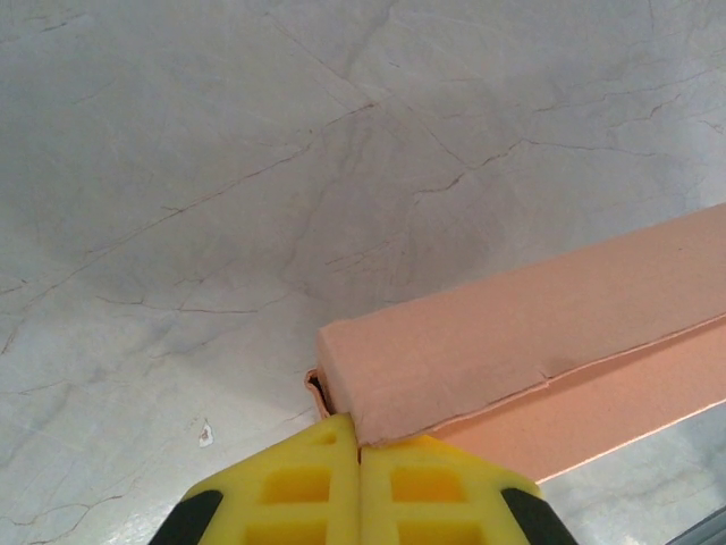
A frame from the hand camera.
[request] Report the depth value at the spot at pixel (138, 95).
[reply] It's roughly 6.8 in from the lens.
[request] Please identify which of the spot at pixel (611, 265) and the spot at pixel (453, 501) is nearest the camera.
[reply] The spot at pixel (453, 501) is in front.
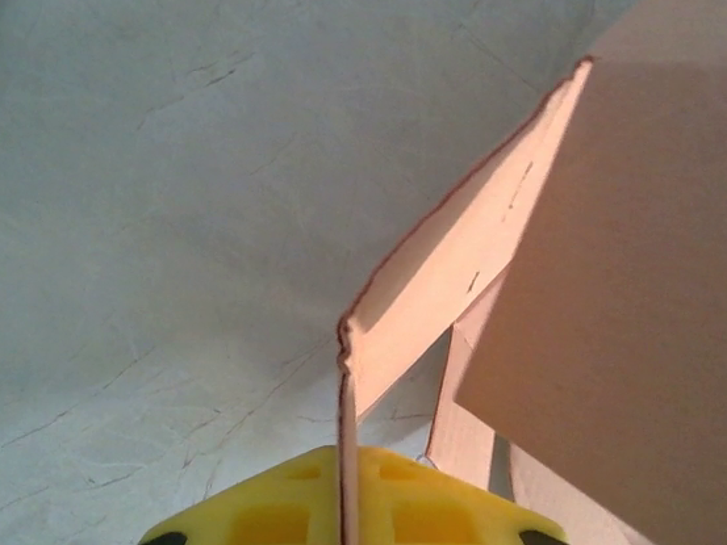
[request] Report the depth value at the spot at pixel (232, 171).
[reply] It's roughly 5.8 in from the lens.
[request] Please identify which of the spot at pixel (584, 531) and the spot at pixel (293, 103) is nearest the camera.
[reply] The spot at pixel (293, 103) is in front.
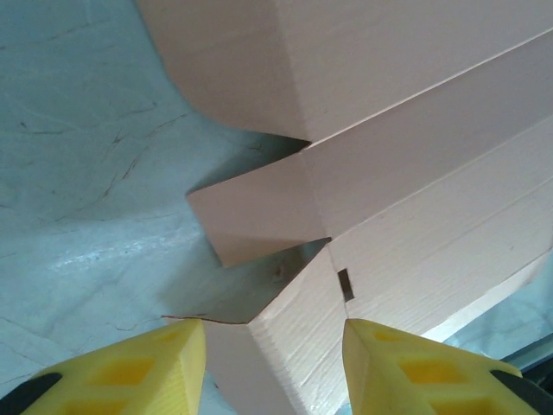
[request] Report the depth value at the spot at pixel (368, 222).
[reply] It's roughly 6.5 in from the lens.
[request] Please identify which of the spot at pixel (196, 71) and the spot at pixel (510, 300) is nearest the camera.
[reply] The spot at pixel (196, 71) is in front.
